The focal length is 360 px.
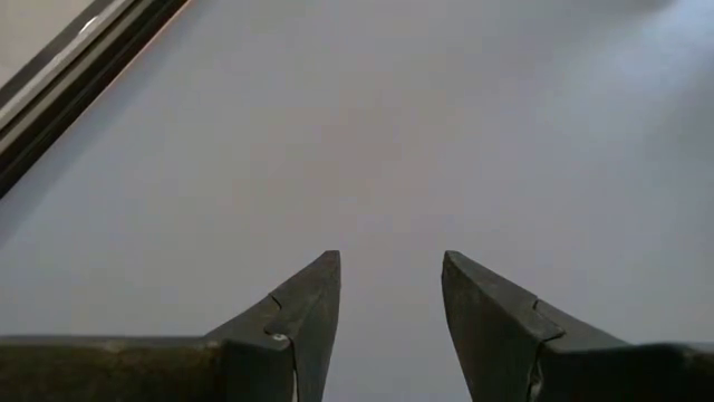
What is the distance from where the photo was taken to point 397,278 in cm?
20.6

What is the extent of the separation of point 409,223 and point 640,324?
0.452 ft

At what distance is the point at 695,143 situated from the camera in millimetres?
246

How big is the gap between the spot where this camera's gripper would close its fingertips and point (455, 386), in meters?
0.11

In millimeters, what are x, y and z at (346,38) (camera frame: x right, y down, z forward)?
(-11, -129, 280)

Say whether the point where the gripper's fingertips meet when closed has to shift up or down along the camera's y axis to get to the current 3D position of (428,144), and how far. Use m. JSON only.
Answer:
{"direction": "up", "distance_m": 0.060}

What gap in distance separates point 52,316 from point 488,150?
0.902ft

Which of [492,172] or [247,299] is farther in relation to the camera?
[492,172]

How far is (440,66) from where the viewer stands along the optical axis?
10.64 inches

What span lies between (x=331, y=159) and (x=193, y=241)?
3.86 inches

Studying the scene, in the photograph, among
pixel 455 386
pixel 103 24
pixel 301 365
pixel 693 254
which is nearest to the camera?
pixel 301 365

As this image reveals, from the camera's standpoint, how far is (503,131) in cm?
24.7

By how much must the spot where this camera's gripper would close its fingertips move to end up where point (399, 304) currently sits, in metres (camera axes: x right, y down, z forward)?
(0.012, 0.036, 0.090)

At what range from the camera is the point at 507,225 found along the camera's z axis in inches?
8.64

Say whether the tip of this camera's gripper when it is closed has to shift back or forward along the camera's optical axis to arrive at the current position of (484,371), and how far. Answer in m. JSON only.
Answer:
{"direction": "back", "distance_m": 0.032}

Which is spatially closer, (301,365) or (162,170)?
(301,365)

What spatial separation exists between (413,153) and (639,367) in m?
0.21

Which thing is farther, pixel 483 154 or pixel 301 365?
pixel 483 154

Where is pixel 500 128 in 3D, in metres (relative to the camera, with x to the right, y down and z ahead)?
(0.097, -0.053, 0.248)

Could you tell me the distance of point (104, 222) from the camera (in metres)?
0.22

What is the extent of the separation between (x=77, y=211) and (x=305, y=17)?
21.3 cm

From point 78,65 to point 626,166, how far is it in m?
0.38

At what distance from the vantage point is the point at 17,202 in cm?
22.1

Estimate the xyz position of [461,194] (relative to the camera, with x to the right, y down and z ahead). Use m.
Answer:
(0.064, -0.007, 0.228)

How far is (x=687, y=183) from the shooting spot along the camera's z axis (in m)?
0.23

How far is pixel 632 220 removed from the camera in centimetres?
22.2

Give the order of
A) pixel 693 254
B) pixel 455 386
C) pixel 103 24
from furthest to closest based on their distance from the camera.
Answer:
pixel 103 24 > pixel 693 254 > pixel 455 386
